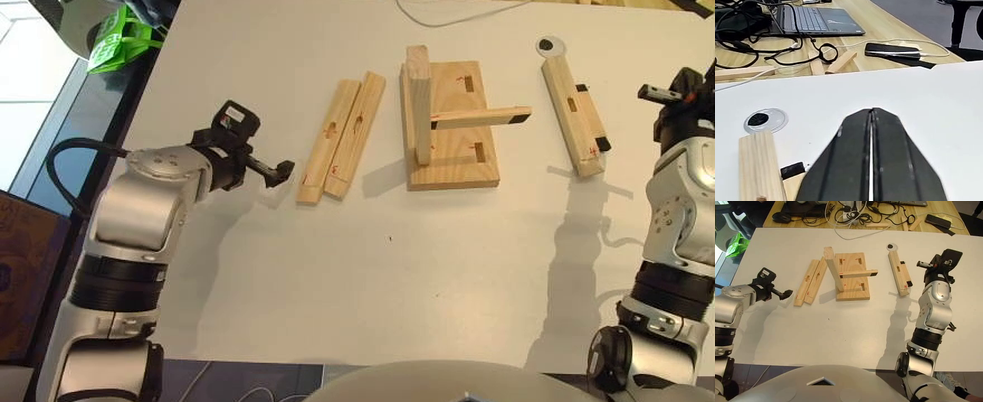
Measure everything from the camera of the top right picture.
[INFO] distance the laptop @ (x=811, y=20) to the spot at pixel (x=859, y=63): 33.7 cm.
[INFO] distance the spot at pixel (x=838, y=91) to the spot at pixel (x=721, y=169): 20.3 cm.
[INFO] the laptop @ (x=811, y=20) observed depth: 75.3 cm.
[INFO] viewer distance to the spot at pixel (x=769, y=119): 32.8 cm.
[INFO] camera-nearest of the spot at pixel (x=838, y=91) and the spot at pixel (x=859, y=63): The spot at pixel (x=838, y=91).
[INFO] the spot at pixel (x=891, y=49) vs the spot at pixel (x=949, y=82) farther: The spot at pixel (x=891, y=49).
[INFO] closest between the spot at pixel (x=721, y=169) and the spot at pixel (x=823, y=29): The spot at pixel (x=721, y=169).
